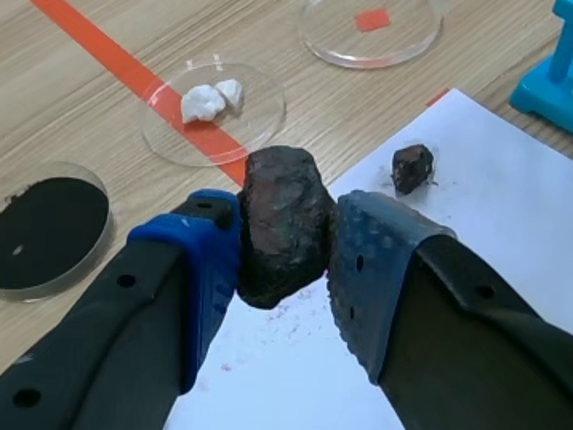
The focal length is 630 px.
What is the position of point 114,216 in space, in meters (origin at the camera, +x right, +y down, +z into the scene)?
(-0.098, 0.001, 0.350)

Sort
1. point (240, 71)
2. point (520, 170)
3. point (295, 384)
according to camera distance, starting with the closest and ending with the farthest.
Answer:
point (295, 384)
point (520, 170)
point (240, 71)

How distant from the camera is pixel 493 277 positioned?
10.9cm

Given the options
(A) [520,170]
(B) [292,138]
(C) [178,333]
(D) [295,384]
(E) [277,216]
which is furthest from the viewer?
(B) [292,138]

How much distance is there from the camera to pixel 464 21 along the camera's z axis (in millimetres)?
418

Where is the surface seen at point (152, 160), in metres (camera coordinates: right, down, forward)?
(-0.081, -0.033, 0.373)

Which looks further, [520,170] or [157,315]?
[520,170]

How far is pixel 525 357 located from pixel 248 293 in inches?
3.09

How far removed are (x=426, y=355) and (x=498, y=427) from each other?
2.1cm

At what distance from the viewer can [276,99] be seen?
1.287 feet

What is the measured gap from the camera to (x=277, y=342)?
296 millimetres

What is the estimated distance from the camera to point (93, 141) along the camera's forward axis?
1.268 feet

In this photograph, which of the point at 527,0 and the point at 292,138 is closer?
the point at 292,138

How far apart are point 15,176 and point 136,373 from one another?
317mm

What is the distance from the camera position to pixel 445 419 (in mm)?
109

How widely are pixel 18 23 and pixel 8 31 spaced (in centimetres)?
1.0

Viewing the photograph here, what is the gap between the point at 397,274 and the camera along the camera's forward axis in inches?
4.71

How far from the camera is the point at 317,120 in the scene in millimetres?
379

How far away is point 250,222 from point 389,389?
0.047 m

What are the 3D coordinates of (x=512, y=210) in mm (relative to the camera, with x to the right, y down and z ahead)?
(112, -2, 329)

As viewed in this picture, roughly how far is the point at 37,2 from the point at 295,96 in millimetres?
243

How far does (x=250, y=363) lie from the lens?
11.45 inches

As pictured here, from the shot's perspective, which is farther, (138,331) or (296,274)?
(296,274)
